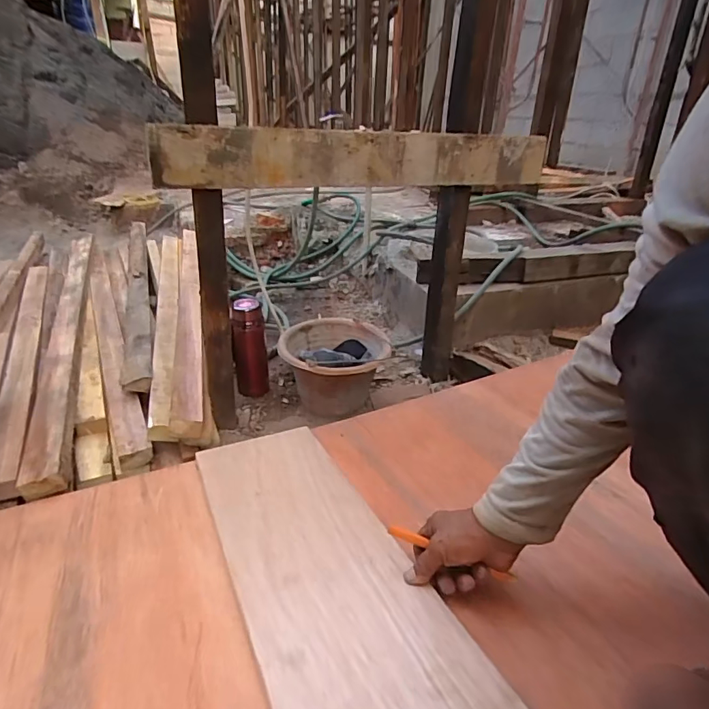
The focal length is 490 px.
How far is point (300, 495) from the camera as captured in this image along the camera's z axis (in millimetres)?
704

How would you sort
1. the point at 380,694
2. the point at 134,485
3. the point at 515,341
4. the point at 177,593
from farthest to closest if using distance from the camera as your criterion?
the point at 515,341 > the point at 134,485 > the point at 177,593 > the point at 380,694

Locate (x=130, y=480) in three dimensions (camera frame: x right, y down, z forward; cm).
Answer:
(-35.7, 20.0, 77.5)

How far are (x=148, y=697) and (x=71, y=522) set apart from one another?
1.103 feet

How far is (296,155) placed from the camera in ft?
2.728

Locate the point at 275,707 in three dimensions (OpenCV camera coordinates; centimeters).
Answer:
(-6.8, 30.4, 41.9)

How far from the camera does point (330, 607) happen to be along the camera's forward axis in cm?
52.5

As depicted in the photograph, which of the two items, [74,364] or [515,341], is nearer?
[74,364]

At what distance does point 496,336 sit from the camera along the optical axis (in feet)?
4.620

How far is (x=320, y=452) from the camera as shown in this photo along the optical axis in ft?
2.589

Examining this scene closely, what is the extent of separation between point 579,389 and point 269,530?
1.356 ft

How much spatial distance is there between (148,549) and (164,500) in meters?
0.118

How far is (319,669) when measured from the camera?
1.489 feet

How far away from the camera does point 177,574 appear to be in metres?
0.577

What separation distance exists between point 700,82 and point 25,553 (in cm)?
187.7

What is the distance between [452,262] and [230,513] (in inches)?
27.61

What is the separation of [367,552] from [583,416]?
0.312 m

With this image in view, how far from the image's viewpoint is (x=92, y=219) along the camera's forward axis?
2.450 m

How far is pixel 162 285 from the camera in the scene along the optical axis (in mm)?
1472

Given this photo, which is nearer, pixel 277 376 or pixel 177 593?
pixel 177 593

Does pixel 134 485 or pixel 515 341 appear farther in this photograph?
pixel 515 341

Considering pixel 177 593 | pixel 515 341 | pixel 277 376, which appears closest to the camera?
pixel 177 593

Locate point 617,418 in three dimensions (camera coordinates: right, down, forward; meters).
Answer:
(0.232, 0.057, 0.428)
